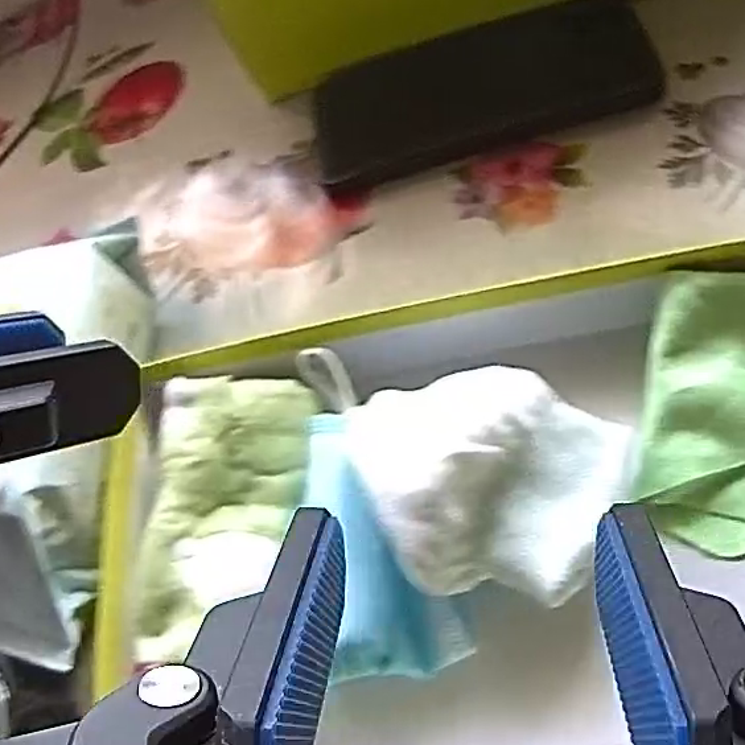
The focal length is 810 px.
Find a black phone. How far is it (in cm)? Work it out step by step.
Pixel: (493, 102)
Edge pixels: (314, 141), (651, 40)
Apparent size = √((651 − 314)² + (141 − 40)²) = 352 px
Physical size ≈ 16.3 cm
Distance = focal length × physical size / apparent size = 810 × 16.3 / 352 = 37.5 cm
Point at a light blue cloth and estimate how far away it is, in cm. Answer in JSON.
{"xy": [371, 610], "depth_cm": 22.6}
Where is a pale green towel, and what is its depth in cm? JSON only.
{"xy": [214, 464], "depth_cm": 26.1}
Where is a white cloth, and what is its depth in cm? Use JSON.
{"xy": [493, 478], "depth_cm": 22.8}
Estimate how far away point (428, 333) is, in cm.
28.3
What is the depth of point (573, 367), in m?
0.282
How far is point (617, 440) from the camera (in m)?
0.242
